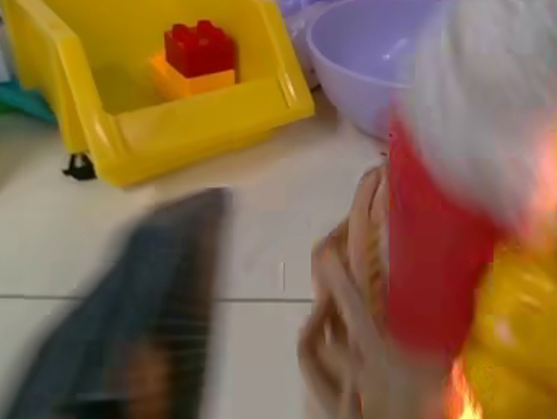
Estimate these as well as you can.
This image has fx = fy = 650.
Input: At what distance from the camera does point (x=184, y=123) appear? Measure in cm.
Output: 34.0 cm.
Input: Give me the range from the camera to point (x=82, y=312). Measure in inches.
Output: 2.8 in.
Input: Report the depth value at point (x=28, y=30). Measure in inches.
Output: 13.8 in.
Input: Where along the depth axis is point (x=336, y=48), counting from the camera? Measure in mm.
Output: 419 mm.
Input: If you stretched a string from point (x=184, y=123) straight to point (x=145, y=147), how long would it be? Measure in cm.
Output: 2.5 cm.
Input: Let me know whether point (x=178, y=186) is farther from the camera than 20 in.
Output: No.
